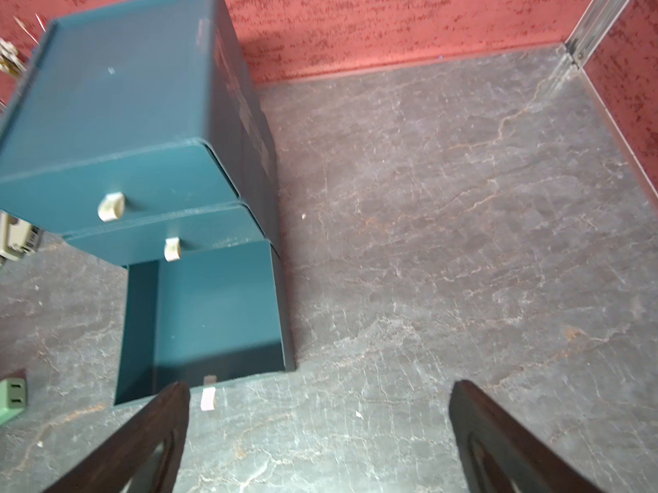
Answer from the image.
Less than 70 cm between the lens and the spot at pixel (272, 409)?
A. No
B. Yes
B

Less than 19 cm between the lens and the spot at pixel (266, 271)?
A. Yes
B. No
B

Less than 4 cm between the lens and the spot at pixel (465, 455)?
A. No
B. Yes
A

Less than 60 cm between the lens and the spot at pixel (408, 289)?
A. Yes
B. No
A

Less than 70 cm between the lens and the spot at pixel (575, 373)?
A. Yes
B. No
A

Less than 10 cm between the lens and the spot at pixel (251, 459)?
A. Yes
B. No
B

